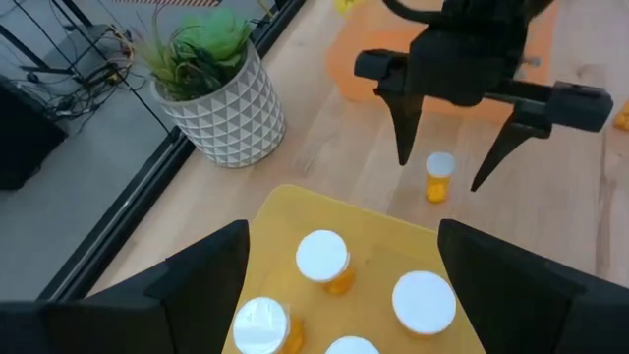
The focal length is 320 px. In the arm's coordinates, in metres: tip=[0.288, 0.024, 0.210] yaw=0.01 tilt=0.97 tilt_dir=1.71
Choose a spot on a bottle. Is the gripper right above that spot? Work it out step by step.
Bottle: at (321, 256)
Going straight down, the gripper lands at: (376, 337)
Gap right in the picture: about -0.036 m
Gap up in the picture: about 0.053 m
Picture right, in the arm's axes = (cos(yaw), sin(yaw)) = (cos(0.01), sin(0.01)) = (1.000, 0.010)
Picture up, in the arm's axes = (-sin(yaw), cos(yaw)) = (-0.010, 1.000)
Move = gap right * picture right + gap up * picture up = -0.036 * (1.000, 0.010) + 0.053 * (-0.010, 1.000) = (-0.037, 0.053) m
Goal = tip + move = (0.288, 0.024) + (-0.037, 0.053) = (0.251, 0.077) m
Length of the move = sqrt((-0.037)^2 + 0.053^2) = 0.065 m
Lined up (within 0.02 m)? 0.065 >= 0.02, so no
